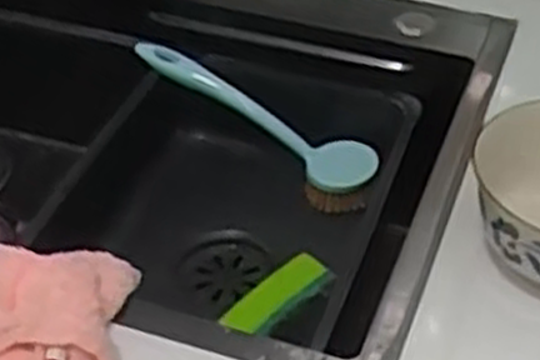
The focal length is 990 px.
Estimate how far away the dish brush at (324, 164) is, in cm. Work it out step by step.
Opposite edges: (133, 50), (377, 170)
Actual size across the view ≈ 24.1 cm
Apparent size = √((377 − 133)² + (170 − 50)²) = 272 px
Depth = focal length × actual size ÷ apparent size = 990 × 24.1 ÷ 272 = 87.7 cm
